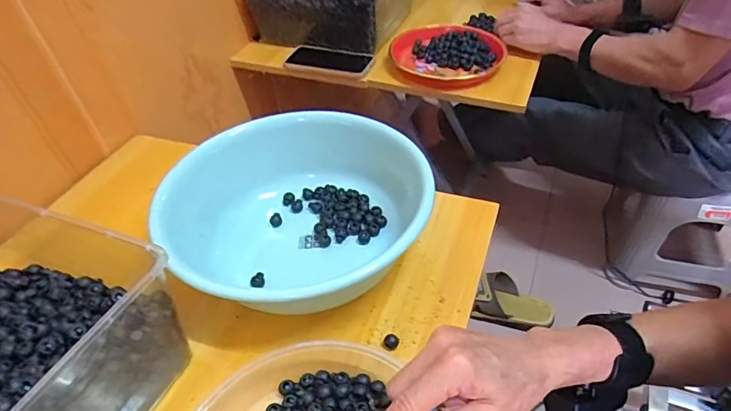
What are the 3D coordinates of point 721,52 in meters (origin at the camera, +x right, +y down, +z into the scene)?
(0.548, -0.236, 0.682)

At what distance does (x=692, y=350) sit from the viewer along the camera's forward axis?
32.2cm

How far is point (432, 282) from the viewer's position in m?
0.538

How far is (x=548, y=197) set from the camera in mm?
1311

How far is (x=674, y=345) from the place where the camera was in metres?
0.325

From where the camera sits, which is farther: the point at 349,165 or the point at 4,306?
the point at 349,165

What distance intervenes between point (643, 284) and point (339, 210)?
0.849 m

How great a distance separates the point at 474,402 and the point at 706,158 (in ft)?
2.597

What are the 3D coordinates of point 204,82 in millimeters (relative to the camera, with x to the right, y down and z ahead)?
(-297, -228, 940)

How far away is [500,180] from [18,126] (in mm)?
1083

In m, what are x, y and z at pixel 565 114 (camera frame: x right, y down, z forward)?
(0.441, -0.199, 1.001)

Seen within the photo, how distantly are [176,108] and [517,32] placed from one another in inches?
25.06

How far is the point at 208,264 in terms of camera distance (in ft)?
1.711

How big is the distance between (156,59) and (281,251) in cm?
45.7

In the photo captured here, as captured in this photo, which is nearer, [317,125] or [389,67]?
[317,125]

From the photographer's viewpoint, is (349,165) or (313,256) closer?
(313,256)

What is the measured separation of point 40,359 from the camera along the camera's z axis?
40.9cm

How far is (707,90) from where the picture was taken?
0.746m

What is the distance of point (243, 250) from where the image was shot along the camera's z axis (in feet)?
1.851

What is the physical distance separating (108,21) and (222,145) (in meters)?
0.342

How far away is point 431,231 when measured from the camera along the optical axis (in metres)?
0.597

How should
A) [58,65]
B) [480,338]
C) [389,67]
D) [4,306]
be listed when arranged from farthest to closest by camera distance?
[389,67] > [58,65] > [4,306] > [480,338]

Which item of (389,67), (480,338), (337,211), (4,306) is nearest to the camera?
(480,338)
